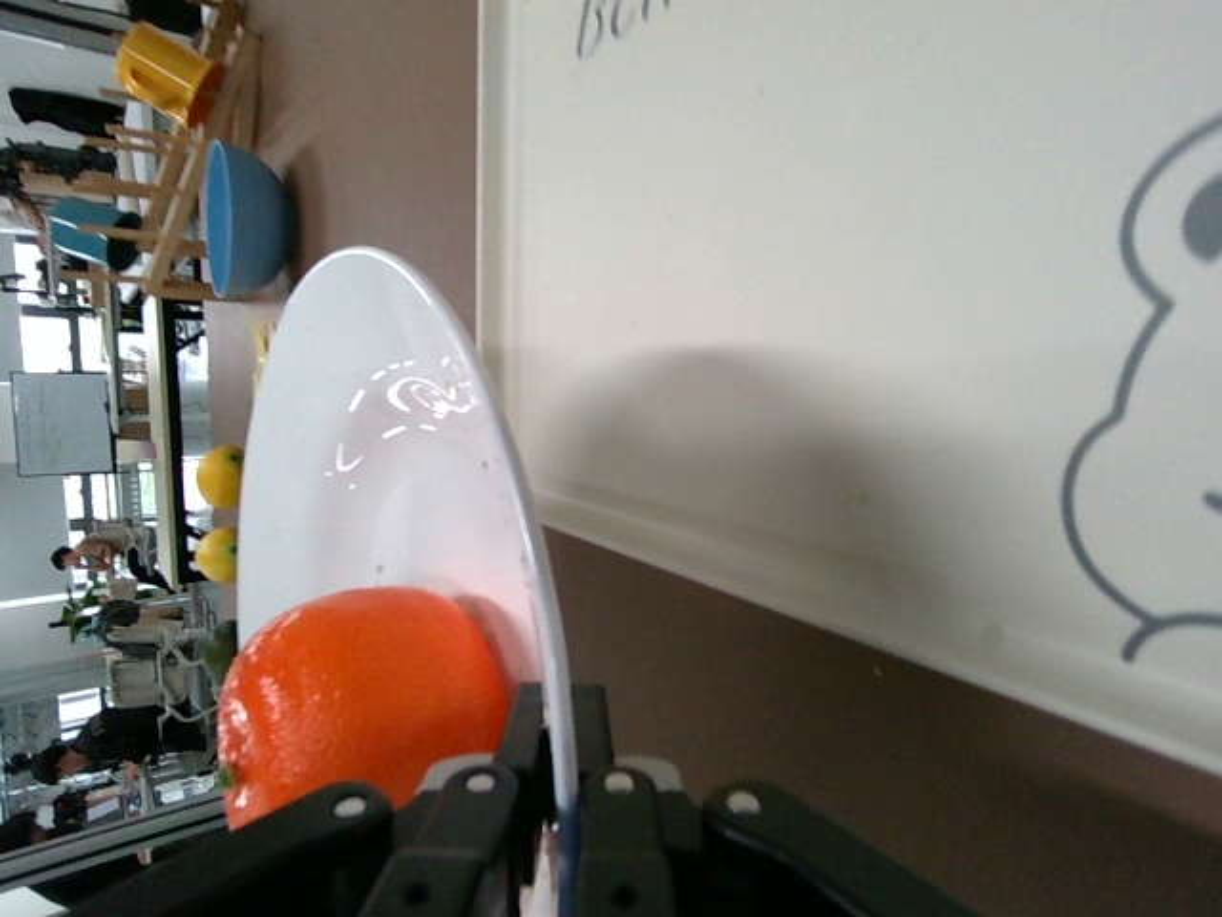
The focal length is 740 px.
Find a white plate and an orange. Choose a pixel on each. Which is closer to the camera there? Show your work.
White plate: at (384, 478), depth ≈ 23.2 cm
Orange: at (367, 686), depth ≈ 16.3 cm
Depths: 16.3 < 23.2
Closer: orange
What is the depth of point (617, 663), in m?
0.28
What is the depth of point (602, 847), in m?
0.10
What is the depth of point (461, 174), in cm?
37.0
